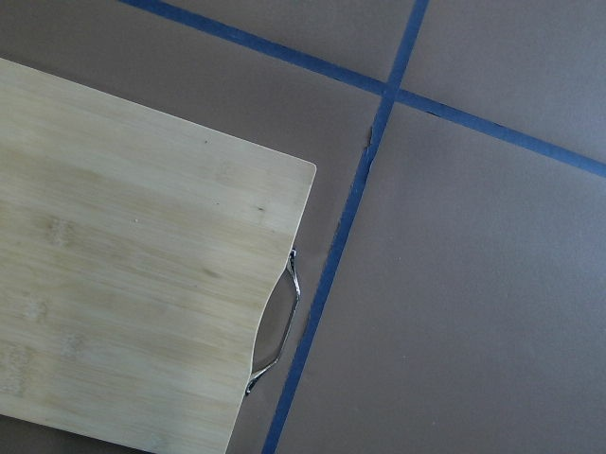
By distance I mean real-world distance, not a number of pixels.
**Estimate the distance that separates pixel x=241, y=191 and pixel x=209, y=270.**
6.3 cm.

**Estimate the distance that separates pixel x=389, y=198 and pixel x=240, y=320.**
14.7 cm.

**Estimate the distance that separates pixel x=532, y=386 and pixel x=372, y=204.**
20.4 cm.

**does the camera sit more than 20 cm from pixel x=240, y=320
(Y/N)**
Y.

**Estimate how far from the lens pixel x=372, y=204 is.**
34.0 cm.

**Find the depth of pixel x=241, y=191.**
31.8 cm.

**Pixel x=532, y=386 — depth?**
36.3 cm.

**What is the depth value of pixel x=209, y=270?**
32.0 cm.

